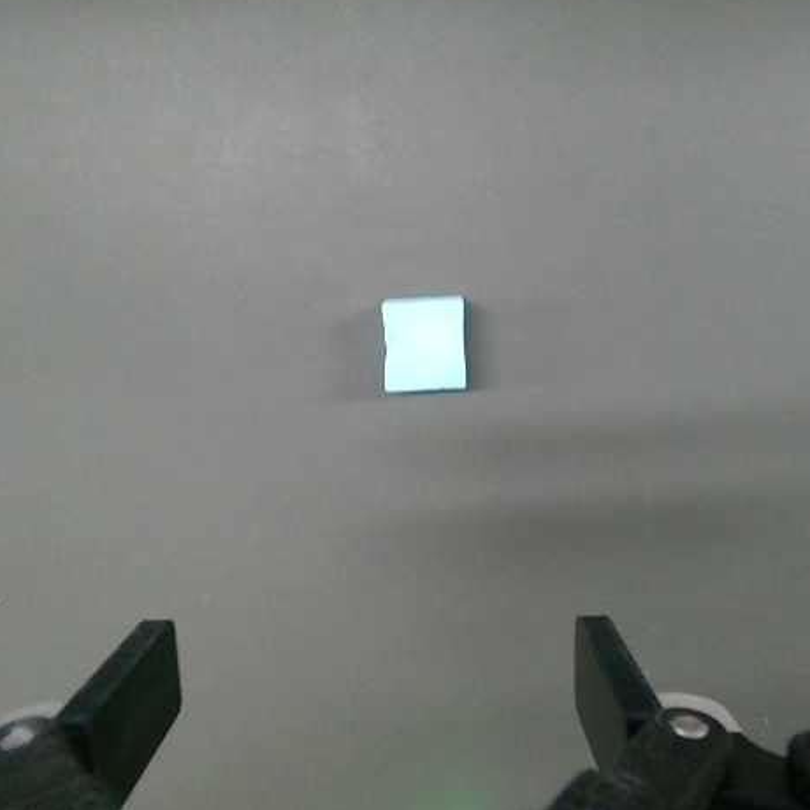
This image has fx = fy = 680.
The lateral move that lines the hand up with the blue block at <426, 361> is 1.3 cm to the right.
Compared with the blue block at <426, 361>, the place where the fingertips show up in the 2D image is lower.
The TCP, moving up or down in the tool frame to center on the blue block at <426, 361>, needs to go 6.5 cm up.
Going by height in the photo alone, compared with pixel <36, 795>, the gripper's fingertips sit higher.
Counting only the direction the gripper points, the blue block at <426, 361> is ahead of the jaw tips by 32.4 cm.
